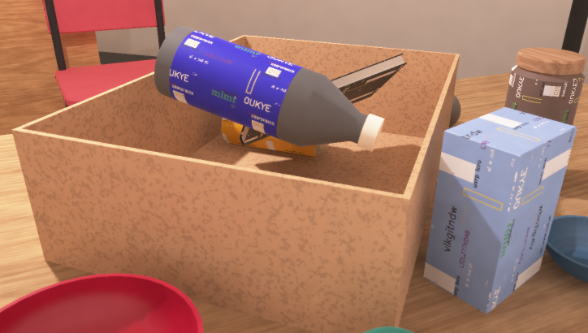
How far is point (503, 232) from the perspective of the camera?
0.344 metres

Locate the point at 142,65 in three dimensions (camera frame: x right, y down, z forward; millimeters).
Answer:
(-588, -393, 1972)

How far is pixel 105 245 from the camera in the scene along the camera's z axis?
1.318 ft

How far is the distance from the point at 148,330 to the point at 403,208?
0.623 feet

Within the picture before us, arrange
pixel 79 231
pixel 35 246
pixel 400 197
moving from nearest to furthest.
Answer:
1. pixel 400 197
2. pixel 79 231
3. pixel 35 246

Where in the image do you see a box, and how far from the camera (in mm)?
(495,204), 343 mm

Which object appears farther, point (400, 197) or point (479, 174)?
point (479, 174)

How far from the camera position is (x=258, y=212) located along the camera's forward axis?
334 millimetres

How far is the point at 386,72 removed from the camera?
52.3cm

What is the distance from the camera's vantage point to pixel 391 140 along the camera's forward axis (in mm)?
675

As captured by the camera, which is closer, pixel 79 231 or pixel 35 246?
pixel 79 231

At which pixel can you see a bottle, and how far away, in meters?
(259,92), 0.417 meters

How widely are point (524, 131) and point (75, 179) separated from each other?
1.091 feet

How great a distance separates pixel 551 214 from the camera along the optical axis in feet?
1.296

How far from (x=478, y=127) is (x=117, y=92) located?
0.328 meters

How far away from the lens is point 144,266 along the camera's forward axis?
0.396m

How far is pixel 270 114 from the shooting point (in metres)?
0.419

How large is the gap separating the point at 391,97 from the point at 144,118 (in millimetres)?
327

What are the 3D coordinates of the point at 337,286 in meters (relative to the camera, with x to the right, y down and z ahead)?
(0.029, 0.080, 0.336)
